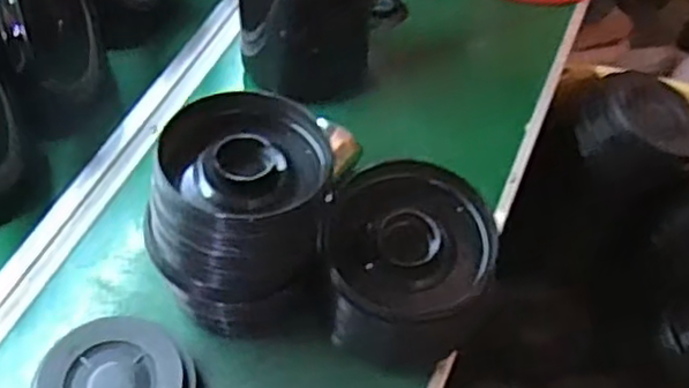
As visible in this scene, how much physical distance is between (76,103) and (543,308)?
587 millimetres

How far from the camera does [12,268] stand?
0.65 meters

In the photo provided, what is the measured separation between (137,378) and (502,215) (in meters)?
0.35

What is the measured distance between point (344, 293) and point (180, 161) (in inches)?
5.92

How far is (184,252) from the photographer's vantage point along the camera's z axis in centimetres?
54.5

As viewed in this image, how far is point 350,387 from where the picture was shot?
60.6cm

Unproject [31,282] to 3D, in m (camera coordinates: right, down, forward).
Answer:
(-0.268, 0.076, 0.642)

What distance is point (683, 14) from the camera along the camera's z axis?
178.1 cm

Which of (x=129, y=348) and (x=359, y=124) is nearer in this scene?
(x=129, y=348)

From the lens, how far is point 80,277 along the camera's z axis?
650mm

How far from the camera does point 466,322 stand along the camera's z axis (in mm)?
976

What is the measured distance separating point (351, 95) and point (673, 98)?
33.0cm

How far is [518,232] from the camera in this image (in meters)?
0.97

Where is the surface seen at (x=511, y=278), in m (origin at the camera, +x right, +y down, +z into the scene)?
(0.199, 0.103, 0.972)

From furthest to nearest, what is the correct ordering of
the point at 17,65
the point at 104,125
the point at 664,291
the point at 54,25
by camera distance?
1. the point at 664,291
2. the point at 104,125
3. the point at 54,25
4. the point at 17,65

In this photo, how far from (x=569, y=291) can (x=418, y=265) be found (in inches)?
16.75

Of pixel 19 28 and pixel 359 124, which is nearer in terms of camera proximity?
pixel 19 28

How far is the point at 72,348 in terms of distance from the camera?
1.901 ft

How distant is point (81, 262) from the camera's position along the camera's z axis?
66.1cm

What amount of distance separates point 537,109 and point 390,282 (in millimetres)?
298

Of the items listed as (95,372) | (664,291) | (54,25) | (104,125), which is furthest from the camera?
(664,291)

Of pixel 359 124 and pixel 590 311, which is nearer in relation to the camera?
pixel 359 124

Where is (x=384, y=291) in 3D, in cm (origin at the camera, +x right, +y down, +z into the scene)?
(2.9, 7.2, 58.0)
